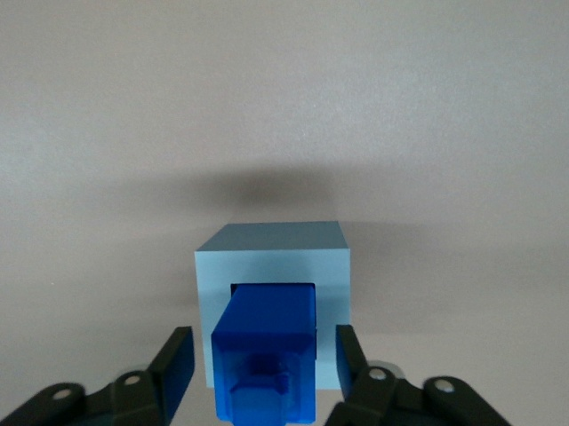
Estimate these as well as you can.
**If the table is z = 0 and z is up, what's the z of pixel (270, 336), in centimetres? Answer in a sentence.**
It's 13.6 cm up.

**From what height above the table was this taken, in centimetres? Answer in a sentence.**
It's 26.8 cm up.

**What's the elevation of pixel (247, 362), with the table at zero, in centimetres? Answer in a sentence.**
It's 14.2 cm up.

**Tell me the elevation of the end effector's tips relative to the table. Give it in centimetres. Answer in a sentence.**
The tips are 12.6 cm up.

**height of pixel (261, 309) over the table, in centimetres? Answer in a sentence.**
Its height is 11.2 cm.

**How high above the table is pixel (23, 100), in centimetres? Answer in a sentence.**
Its height is 0.0 cm.

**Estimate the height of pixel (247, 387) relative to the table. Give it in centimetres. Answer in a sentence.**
It's 15.6 cm up.

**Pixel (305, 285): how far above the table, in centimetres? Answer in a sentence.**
Its height is 7.8 cm.

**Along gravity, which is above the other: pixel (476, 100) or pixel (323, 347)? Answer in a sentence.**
Pixel (323, 347) is higher.

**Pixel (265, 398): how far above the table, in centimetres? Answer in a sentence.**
It's 15.7 cm up.

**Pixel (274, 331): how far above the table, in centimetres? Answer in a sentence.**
Its height is 13.4 cm.

